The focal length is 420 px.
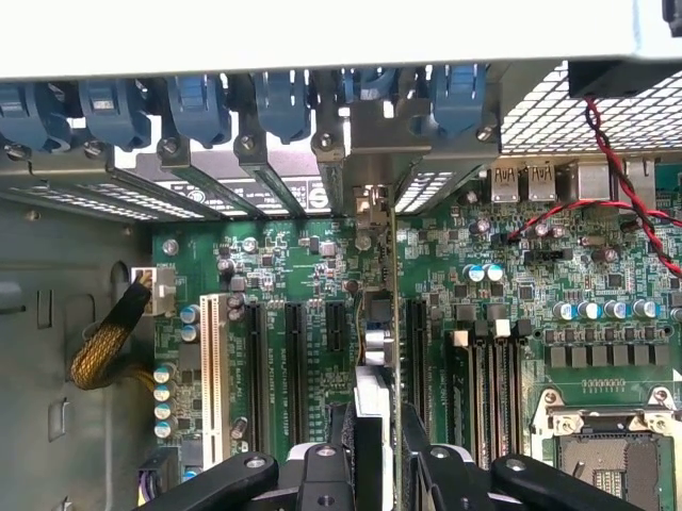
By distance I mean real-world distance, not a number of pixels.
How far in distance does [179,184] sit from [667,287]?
238mm

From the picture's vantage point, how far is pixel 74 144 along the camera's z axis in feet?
0.36

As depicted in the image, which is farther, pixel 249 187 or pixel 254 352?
pixel 254 352

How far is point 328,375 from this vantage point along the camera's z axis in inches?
8.52

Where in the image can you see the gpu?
[379, 346]

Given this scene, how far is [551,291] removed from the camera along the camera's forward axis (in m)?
0.21

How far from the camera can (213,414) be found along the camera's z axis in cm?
20.4

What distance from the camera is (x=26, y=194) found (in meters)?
0.13

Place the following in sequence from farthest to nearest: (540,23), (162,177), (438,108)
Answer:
(162,177), (438,108), (540,23)

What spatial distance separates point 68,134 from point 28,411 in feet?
0.33

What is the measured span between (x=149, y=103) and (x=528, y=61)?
8.7 centimetres

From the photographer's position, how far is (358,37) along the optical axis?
6.7 cm

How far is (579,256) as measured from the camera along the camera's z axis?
0.21 meters

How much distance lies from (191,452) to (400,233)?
0.15 meters

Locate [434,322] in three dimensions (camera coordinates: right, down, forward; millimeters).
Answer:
(48, 32, 216)

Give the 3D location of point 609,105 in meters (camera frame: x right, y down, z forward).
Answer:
(0.084, -0.048, 0.129)

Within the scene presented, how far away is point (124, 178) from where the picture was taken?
0.12m

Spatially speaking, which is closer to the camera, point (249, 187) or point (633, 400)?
point (249, 187)
